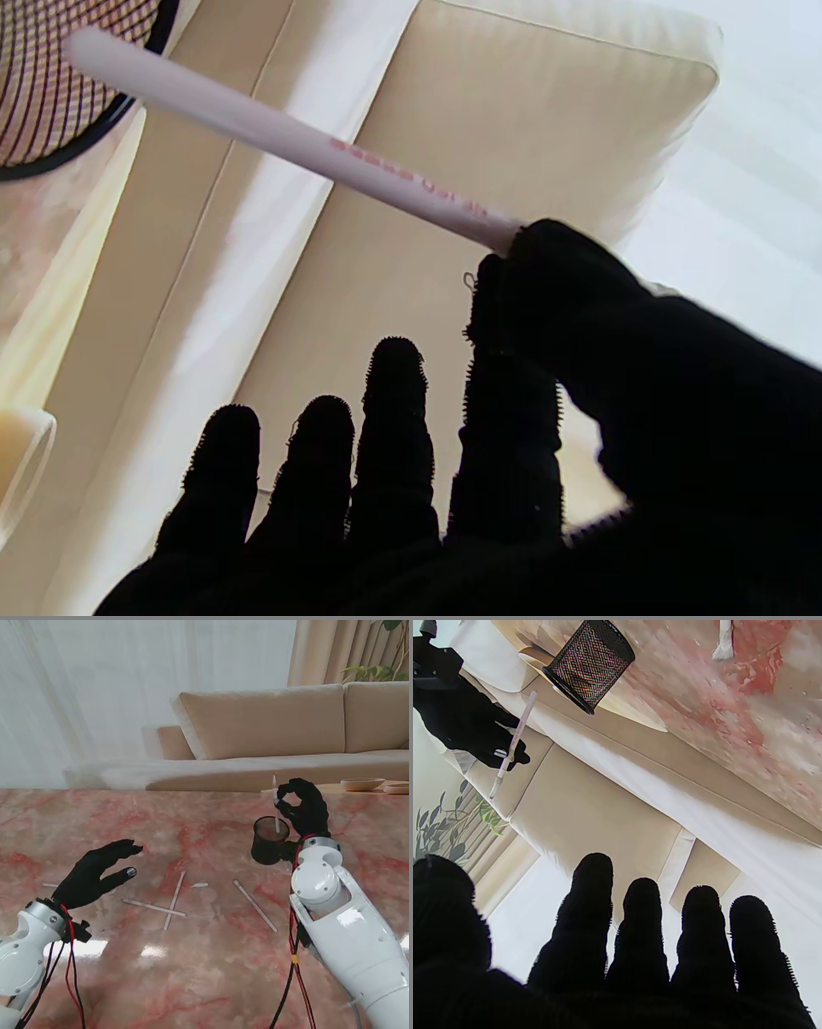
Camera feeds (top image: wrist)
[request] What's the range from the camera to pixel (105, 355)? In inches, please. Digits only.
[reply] 13
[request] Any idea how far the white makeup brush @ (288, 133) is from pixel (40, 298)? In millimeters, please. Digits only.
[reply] 338
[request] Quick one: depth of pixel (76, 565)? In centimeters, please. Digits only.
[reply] 33
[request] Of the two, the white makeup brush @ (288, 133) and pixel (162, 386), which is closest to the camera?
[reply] white makeup brush @ (288, 133)
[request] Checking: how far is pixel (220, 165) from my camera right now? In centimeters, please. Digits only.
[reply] 29
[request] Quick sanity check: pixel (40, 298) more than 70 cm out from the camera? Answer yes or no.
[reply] no
